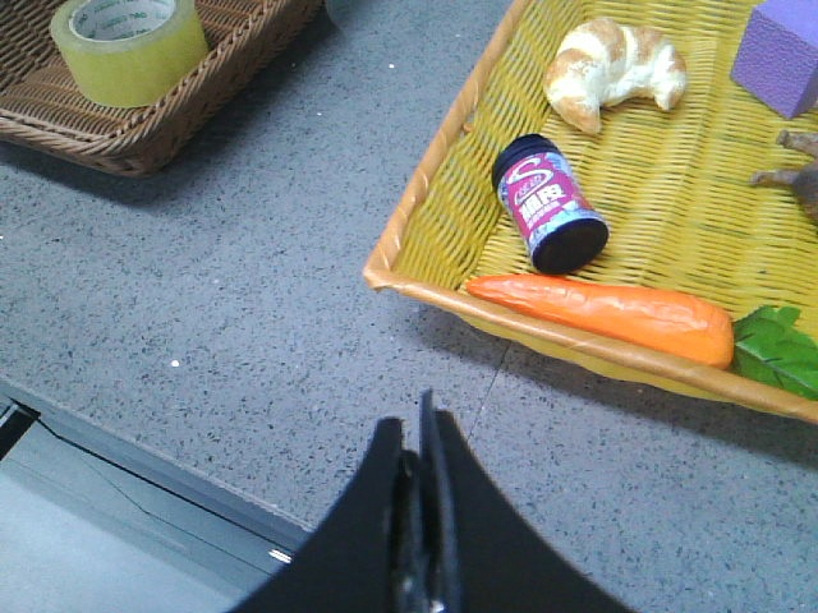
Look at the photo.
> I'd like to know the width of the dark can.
0.040 m.
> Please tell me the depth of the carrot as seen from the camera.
0.319 m.
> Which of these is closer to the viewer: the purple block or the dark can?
The dark can.
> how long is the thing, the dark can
0.086 m.
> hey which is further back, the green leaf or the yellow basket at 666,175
The yellow basket.
